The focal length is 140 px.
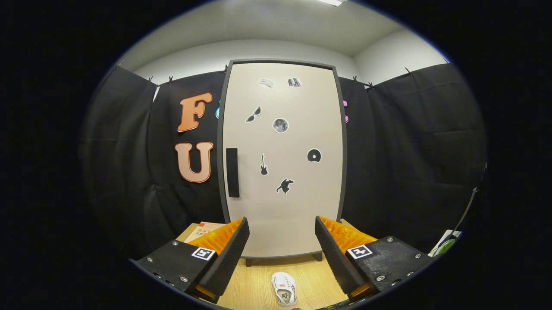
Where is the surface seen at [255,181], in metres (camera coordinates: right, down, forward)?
(-0.064, 0.062, 0.361)

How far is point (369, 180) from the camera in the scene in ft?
3.364

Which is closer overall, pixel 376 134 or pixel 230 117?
pixel 230 117

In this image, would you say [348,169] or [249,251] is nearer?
[249,251]

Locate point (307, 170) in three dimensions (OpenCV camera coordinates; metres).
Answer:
(0.073, 0.030, 0.374)

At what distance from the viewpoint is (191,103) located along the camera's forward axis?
0.801 metres

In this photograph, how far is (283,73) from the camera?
0.345 m

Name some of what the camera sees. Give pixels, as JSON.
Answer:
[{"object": "light", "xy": [330, 2]}, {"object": "pale wooden floor", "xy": [254, 284]}, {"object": "white ceiling", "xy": [276, 30]}]

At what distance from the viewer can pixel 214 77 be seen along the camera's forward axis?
80.2 cm

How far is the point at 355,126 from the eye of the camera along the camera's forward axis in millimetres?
1011

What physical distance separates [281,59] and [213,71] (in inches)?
32.38

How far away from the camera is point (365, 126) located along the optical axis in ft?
3.310

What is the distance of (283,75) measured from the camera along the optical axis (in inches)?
13.60

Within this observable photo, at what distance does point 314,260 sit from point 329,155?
52.0 cm

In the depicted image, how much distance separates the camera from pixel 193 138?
82.9 cm

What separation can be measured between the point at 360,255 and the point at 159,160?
3.881ft

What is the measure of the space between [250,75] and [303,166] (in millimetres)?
339
